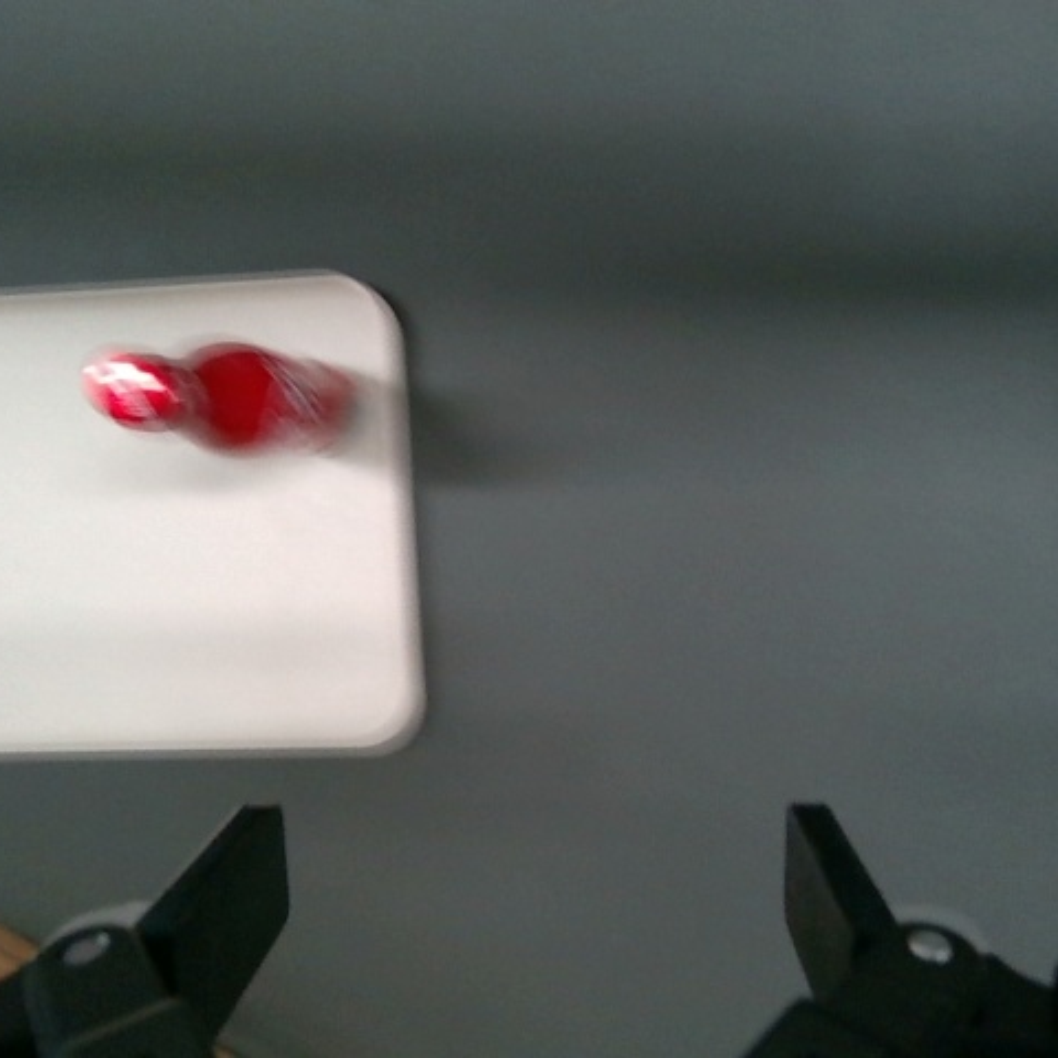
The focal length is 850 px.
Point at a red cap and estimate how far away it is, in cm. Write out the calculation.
Location: (139, 391)
Endpoints: (131, 427), (139, 354)
Apparent size = √((139 − 131)² + (427 − 354)²) = 73 px
Real size ≈ 2.8 cm
Depth = focal length × real size ÷ apparent size = 850 × 2.8 ÷ 73 = 32.6 cm
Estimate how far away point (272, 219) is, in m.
0.470
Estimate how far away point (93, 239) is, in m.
0.476
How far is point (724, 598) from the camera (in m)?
0.476
